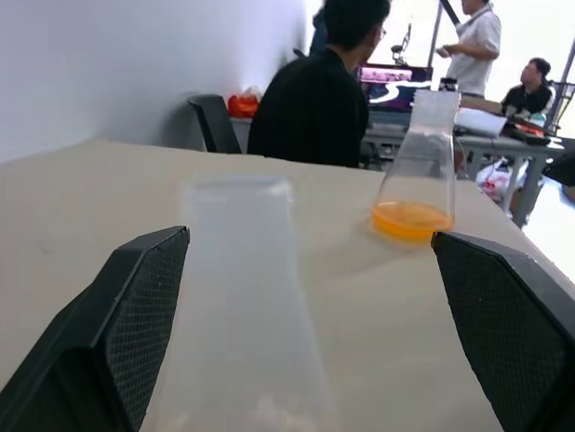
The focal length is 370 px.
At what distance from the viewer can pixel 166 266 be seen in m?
0.082

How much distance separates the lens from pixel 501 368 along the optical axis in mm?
69

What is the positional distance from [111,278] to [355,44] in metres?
1.007

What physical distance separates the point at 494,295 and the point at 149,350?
69mm

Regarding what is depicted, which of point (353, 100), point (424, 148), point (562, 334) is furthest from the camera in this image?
point (353, 100)

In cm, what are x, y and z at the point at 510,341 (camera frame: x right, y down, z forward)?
(4.1, 2.3, 6.7)

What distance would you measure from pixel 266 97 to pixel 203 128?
218 millimetres

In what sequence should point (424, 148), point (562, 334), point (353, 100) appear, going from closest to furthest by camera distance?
1. point (562, 334)
2. point (424, 148)
3. point (353, 100)

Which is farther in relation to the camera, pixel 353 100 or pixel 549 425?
pixel 353 100

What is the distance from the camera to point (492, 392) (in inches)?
2.83

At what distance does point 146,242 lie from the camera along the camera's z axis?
8.1 centimetres

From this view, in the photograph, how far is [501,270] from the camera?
0.233ft

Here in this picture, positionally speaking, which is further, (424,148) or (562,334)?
(424,148)

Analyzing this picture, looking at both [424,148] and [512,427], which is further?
[424,148]

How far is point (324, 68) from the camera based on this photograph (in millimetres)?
907

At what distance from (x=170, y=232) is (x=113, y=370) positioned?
0.135ft

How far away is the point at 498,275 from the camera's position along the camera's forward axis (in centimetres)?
7.2

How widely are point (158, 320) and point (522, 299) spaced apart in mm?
70

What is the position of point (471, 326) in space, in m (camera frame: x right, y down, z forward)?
(0.041, 0.025, 0.081)

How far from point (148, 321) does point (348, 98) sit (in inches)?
35.78

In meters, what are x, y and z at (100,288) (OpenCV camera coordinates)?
(-0.033, 0.013, 0.064)

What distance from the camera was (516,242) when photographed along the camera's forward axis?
0.445 m

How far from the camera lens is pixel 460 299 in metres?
0.087
